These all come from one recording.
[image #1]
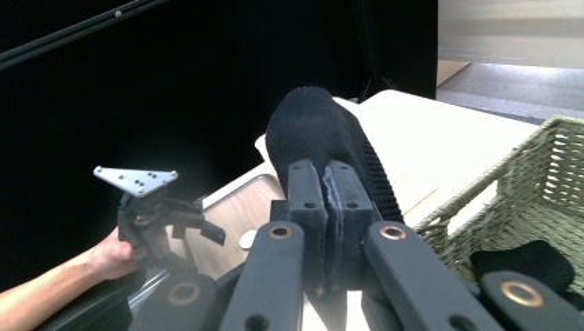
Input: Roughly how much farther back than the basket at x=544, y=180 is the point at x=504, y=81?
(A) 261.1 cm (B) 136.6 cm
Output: B
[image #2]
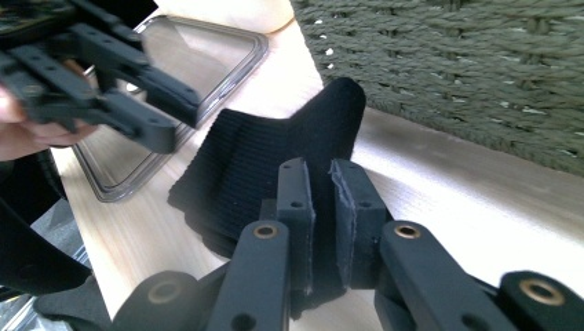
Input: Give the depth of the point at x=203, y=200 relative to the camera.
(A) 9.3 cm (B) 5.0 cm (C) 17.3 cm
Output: C
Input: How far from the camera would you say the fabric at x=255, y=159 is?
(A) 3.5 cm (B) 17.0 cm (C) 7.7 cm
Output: B
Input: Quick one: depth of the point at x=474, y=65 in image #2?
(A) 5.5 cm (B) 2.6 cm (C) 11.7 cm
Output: C
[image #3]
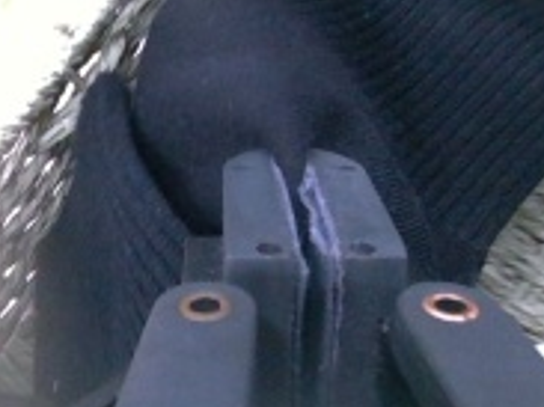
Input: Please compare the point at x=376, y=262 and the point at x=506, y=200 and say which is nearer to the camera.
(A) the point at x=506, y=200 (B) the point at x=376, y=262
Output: B
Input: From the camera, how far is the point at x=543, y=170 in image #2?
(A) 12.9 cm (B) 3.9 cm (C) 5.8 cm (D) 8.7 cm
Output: A
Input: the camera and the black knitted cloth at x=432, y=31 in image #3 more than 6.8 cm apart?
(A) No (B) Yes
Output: B
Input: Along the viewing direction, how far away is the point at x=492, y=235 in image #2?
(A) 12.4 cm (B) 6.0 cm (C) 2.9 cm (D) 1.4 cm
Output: A
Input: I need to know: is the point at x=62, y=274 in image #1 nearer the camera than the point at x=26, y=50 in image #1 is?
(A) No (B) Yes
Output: B
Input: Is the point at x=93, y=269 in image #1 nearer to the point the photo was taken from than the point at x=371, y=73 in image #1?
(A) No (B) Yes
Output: B
